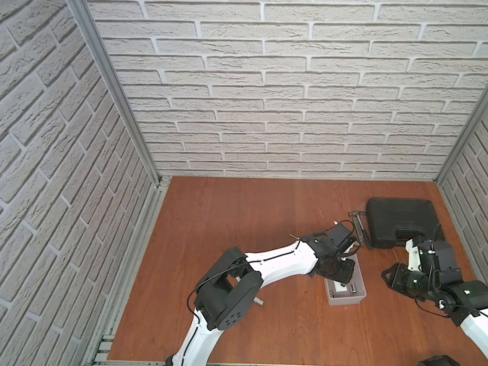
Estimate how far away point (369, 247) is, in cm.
102.4
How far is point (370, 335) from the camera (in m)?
0.846
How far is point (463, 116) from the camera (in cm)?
103.9
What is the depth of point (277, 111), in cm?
103.3
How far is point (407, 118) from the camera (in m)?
1.057
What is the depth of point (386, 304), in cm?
90.3
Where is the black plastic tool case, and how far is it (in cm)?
(386, 217), 105.2 cm
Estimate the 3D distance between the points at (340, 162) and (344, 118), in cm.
20.0
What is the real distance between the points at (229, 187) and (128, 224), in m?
0.392
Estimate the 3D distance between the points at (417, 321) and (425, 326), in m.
0.024
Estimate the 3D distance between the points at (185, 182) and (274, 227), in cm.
43.6
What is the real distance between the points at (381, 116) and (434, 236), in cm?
45.0
